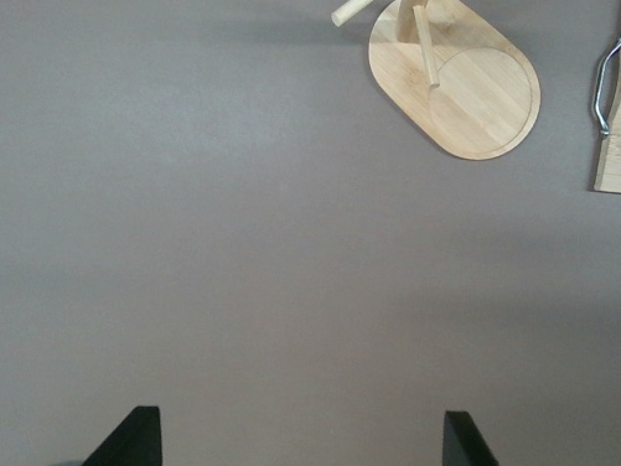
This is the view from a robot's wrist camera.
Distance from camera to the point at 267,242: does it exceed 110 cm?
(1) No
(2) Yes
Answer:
(1) No
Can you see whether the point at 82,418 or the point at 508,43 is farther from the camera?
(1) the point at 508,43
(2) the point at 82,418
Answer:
(2) the point at 82,418
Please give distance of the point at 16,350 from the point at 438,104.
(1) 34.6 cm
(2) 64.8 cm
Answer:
(2) 64.8 cm
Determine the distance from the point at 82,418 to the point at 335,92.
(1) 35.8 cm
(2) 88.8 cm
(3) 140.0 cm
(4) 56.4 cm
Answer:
(4) 56.4 cm
